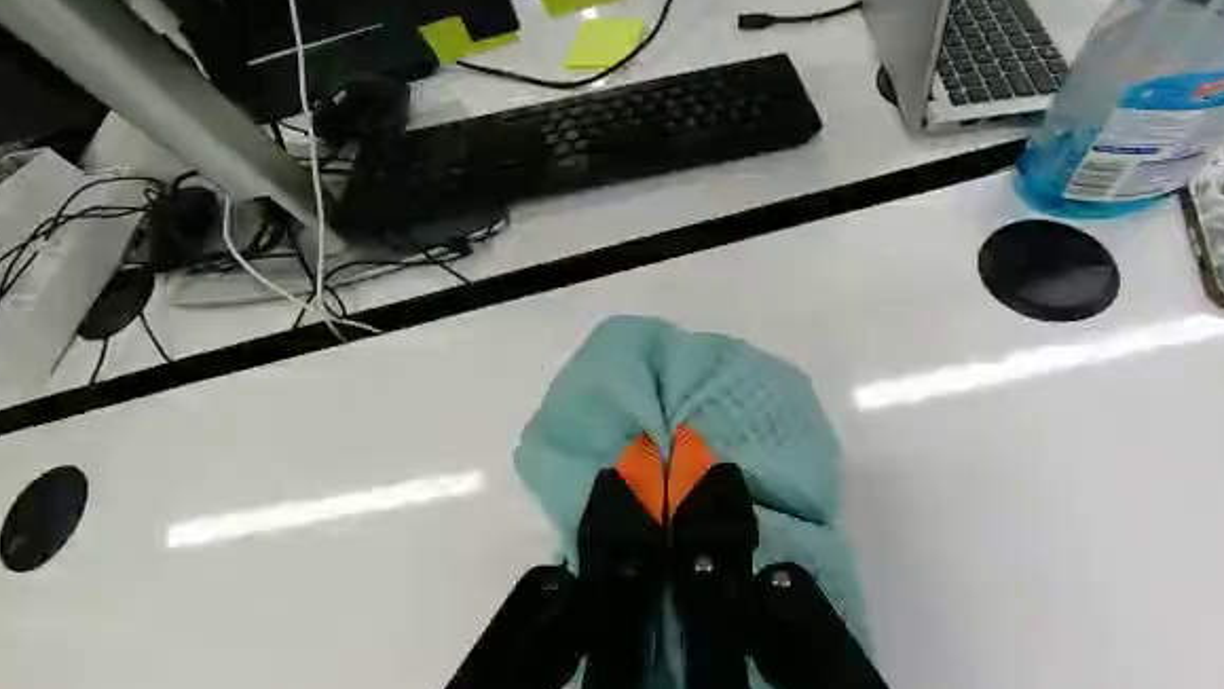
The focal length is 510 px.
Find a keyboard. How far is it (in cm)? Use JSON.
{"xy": [438, 174], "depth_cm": 46.5}
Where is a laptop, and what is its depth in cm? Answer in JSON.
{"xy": [984, 7], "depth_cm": 46.4}
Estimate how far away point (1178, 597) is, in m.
0.266
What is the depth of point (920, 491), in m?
0.312
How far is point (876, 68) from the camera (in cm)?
48.0
